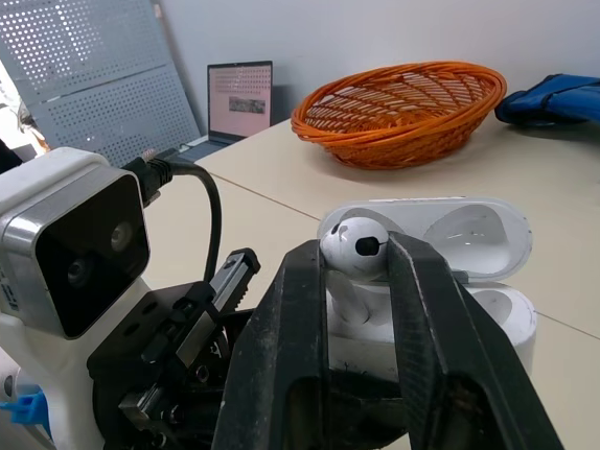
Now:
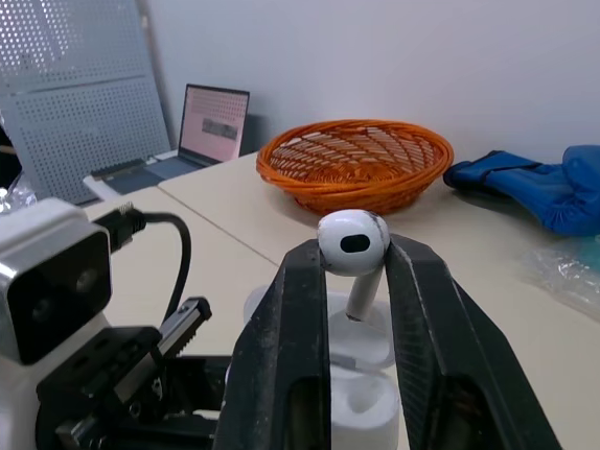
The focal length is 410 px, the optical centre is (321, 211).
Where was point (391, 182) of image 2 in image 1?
[441, 120]
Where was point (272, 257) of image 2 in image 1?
[316, 215]
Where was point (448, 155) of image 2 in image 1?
[501, 85]
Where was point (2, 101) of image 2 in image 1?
[35, 110]
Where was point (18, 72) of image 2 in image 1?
[45, 79]
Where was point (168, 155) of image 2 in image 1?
[199, 141]
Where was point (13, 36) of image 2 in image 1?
[35, 43]
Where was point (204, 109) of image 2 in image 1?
[228, 87]
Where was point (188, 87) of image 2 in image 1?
[210, 68]
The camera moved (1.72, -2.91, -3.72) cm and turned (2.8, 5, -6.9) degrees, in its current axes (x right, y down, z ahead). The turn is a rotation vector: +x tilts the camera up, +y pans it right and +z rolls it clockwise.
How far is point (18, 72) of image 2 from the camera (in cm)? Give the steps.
Same point in image 1: (45, 79)
Lens distortion: small
Without the rotation = (45, 79) rotated by (-2.8, -5, 6.9) degrees = (13, 57)
Disparity in y = 57 - 72 = -15 px
Pixels from centre = 57 - 211 = -154 px
Depth = (focal length · move down - pixels from centre · move ahead) / disparity = (410 · (-2.91) - (-154) · (-3.72)) / (-15) = (-1193.1 - 572.88) / (-15) = -1765.98 / (-15) = 117.7 cm
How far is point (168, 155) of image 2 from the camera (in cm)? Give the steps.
Same point in image 1: (199, 141)
Lens distortion: small
Without the rotation = (199, 141) rotated by (-2.8, -5, 6.9) degrees = (169, 143)
Disparity in y = 143 - 155 = -12 px
Pixels from centre = 143 - 211 = -68 px
Depth = (focal length · move down - pixels from centre · move ahead) / disparity = (410 · (-2.91) - (-68) · (-3.72)) / (-12) = (-1193.1 - 252.96) / (-12) = -1446.06 / (-12) = 120.5 cm
